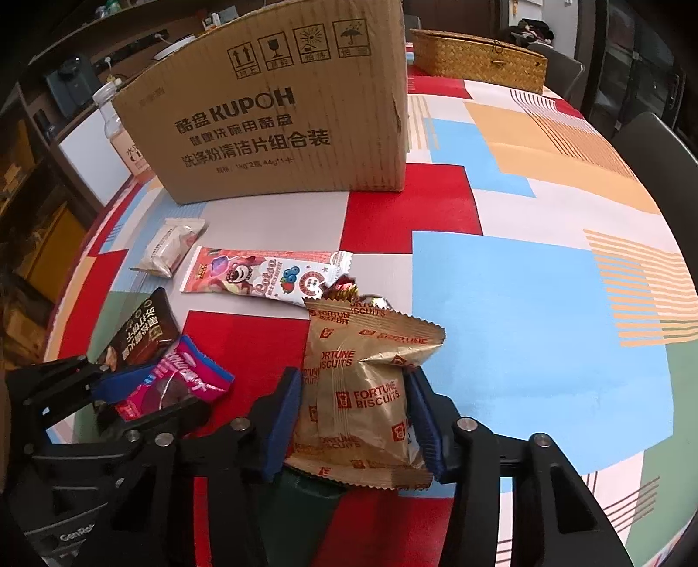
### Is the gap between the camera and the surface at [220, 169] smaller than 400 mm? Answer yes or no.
Yes

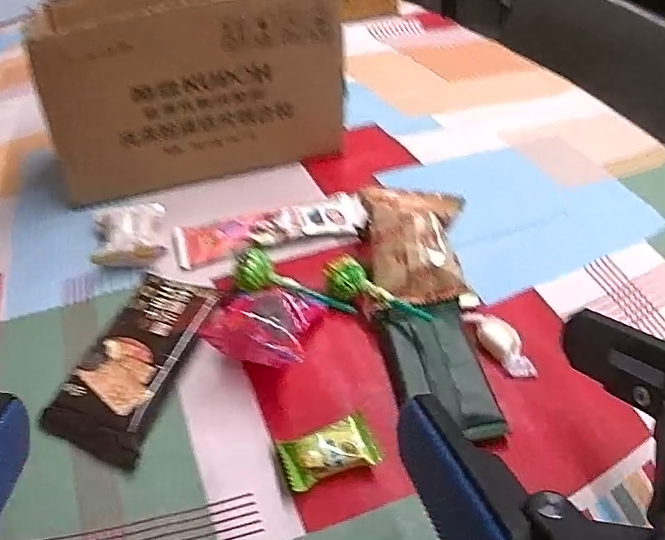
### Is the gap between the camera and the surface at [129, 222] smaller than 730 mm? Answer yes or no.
Yes

